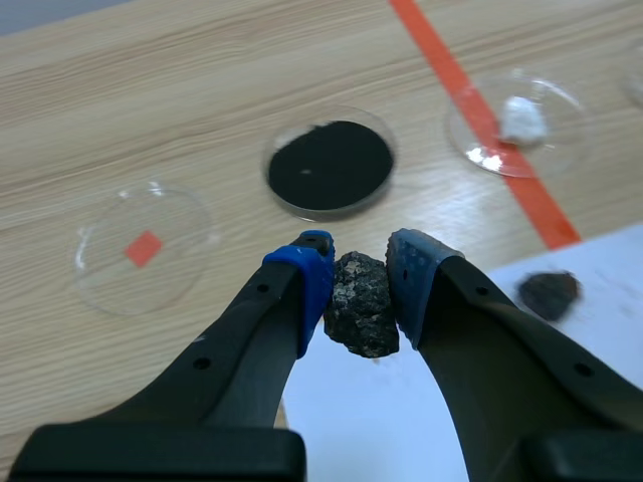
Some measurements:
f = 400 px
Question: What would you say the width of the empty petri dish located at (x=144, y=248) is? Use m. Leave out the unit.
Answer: 0.091

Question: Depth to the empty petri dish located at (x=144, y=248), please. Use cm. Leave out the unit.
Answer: 25.1

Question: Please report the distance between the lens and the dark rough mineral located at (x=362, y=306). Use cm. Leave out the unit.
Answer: 13.5

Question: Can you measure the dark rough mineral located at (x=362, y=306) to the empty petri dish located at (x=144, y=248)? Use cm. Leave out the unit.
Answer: 17.3

